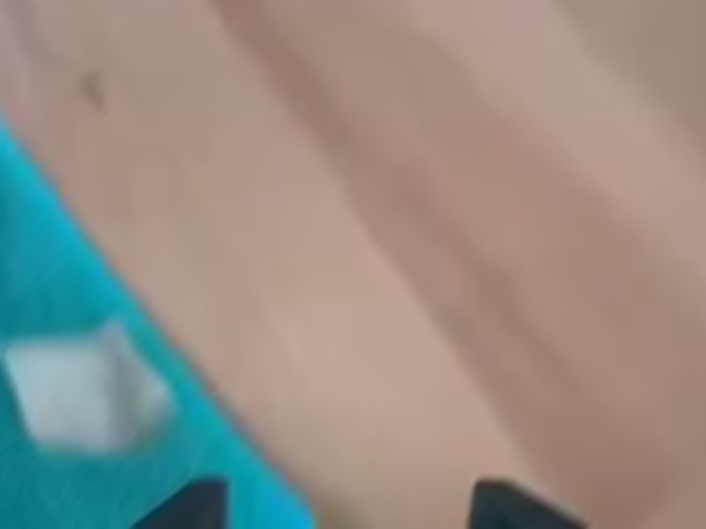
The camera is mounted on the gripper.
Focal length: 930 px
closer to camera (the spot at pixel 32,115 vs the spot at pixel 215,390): the spot at pixel 215,390
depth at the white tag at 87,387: 178 millimetres
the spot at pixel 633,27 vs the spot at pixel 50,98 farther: the spot at pixel 50,98
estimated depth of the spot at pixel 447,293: 157 millimetres
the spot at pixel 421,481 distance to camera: 150 millimetres
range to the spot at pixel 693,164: 148 millimetres
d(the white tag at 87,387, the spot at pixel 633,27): 117 millimetres
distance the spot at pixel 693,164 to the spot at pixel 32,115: 132 millimetres
